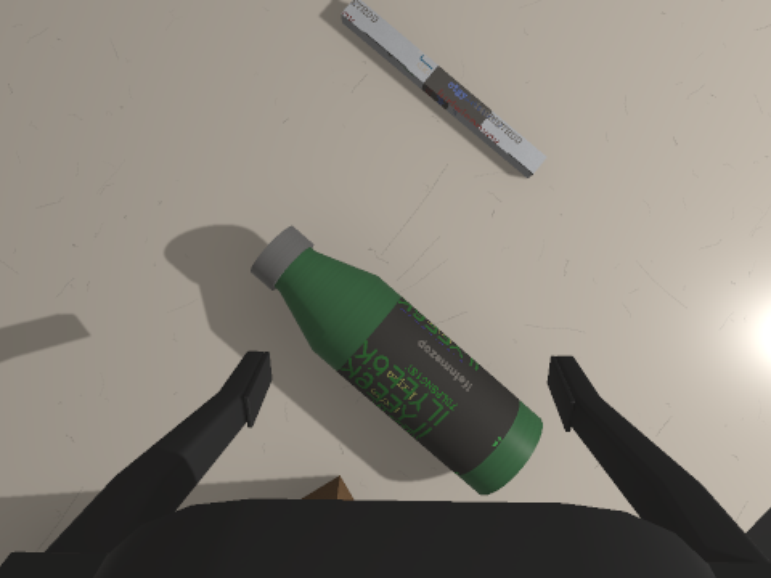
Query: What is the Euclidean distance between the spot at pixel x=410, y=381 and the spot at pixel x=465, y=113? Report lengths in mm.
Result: 144
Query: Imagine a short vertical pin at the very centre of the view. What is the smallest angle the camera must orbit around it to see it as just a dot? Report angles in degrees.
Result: 3
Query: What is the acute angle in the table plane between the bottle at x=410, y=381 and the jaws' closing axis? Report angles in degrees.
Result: 40
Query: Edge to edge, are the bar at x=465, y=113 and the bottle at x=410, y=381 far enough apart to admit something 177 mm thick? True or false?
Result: false
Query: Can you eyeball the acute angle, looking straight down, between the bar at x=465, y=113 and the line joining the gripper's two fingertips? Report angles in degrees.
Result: 38
